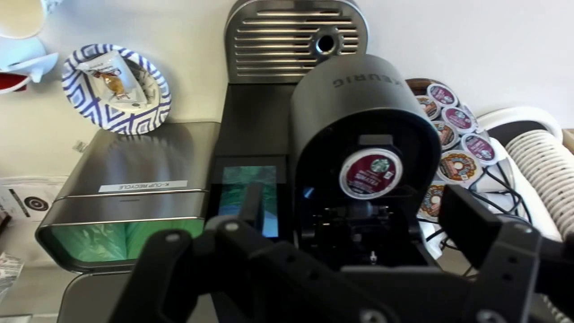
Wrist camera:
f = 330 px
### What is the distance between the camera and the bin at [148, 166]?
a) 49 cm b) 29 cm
a

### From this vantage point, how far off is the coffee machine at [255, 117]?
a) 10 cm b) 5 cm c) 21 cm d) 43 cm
d

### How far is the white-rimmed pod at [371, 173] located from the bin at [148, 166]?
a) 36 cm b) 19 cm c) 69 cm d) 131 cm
a

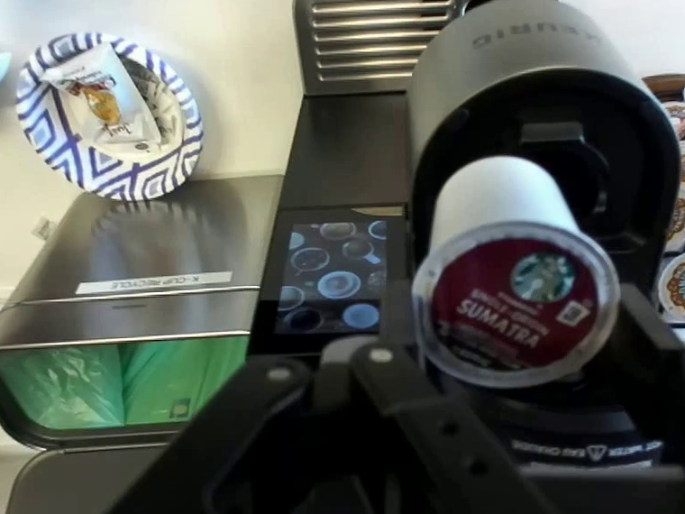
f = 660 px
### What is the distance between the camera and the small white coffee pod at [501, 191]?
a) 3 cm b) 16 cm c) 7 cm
b

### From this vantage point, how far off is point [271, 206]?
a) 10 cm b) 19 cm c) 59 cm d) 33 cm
c

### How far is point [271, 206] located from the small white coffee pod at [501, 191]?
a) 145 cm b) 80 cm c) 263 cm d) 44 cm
d

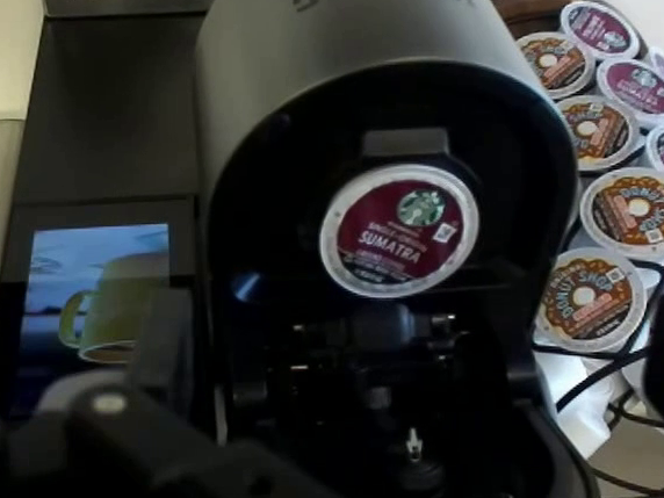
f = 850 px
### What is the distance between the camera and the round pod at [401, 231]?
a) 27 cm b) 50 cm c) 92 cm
a

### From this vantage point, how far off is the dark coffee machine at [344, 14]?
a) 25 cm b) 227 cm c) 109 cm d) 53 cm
a

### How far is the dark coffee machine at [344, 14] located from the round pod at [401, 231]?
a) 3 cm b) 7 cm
b

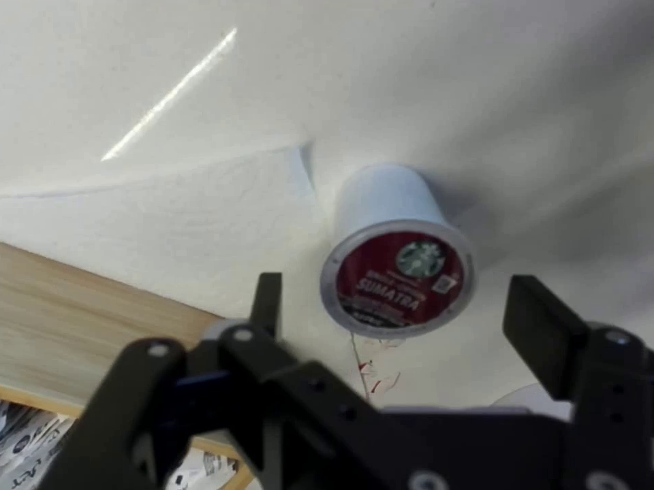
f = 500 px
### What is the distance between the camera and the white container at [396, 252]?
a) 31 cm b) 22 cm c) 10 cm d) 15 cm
d

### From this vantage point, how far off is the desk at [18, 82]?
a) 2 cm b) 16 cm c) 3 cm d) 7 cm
b

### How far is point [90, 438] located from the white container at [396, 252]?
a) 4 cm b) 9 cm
b

